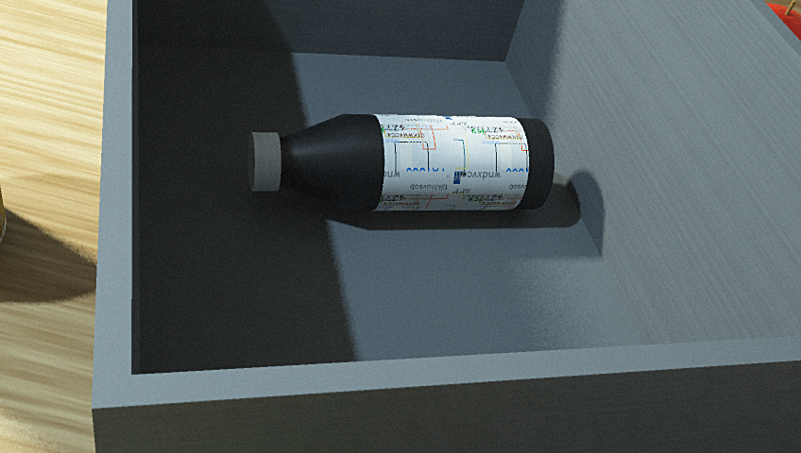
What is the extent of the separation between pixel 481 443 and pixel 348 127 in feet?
0.824

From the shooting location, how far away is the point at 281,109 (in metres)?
0.518

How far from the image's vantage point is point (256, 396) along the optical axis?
0.586ft

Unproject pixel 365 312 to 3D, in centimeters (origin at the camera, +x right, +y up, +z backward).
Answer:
(-1.7, -4.2, -41.9)

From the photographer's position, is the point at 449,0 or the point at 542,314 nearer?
the point at 542,314

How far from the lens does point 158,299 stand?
401 mm

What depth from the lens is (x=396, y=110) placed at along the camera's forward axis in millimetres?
540

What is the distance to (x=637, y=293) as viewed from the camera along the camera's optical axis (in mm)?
446

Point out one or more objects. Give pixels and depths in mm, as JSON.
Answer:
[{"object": "bottle", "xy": [409, 162], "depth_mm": 439}]

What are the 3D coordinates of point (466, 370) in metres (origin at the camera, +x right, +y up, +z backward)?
(0.015, -0.032, -0.194)

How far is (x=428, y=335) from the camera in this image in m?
0.417

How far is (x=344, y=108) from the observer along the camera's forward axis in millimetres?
532

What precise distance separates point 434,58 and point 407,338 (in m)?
0.245

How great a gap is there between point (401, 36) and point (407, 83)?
0.111 ft

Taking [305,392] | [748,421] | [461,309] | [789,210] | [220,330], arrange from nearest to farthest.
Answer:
[305,392]
[748,421]
[789,210]
[220,330]
[461,309]

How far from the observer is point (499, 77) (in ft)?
1.934

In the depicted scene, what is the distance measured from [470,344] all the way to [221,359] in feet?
0.388

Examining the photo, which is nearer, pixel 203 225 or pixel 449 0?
pixel 203 225
